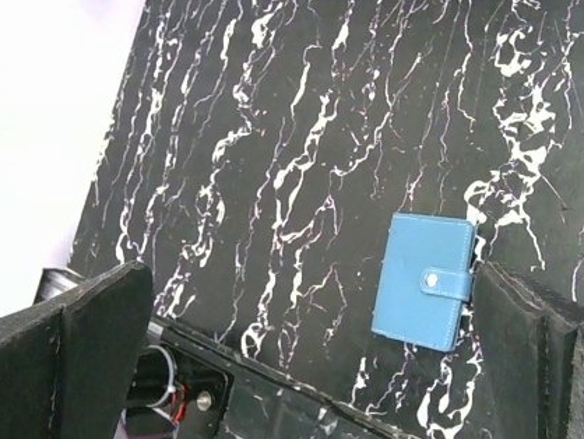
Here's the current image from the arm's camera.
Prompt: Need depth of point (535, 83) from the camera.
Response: ~42.5cm.

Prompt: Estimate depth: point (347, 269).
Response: ~50.7cm.

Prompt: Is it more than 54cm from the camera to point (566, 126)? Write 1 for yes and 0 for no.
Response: 0

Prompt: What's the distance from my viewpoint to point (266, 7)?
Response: ~64.8cm.

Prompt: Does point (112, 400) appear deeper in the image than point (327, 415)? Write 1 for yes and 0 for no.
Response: 0

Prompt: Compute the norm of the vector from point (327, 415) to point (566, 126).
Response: ~31.8cm.

